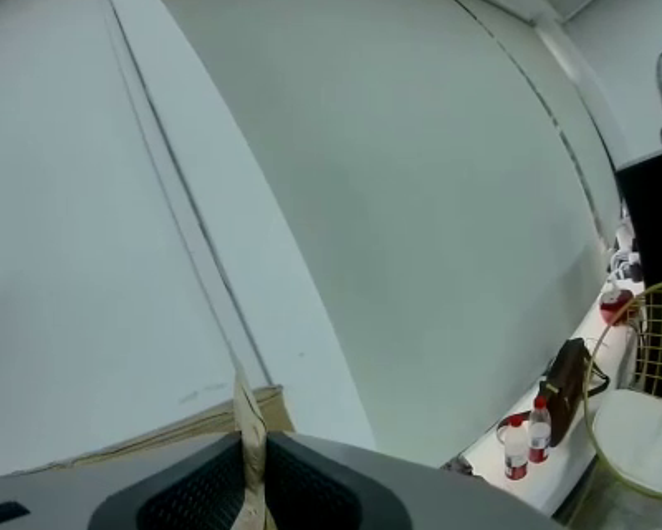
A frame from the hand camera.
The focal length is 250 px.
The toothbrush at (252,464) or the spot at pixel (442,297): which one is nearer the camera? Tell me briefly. I'd say the toothbrush at (252,464).
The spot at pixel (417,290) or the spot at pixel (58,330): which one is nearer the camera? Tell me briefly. I'd say the spot at pixel (58,330).
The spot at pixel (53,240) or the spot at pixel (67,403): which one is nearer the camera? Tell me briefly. I'd say the spot at pixel (67,403).
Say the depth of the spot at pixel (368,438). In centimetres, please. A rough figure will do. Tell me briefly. 28 cm or so.
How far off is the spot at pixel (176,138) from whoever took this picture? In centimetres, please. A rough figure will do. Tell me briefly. 26 cm, roughly.
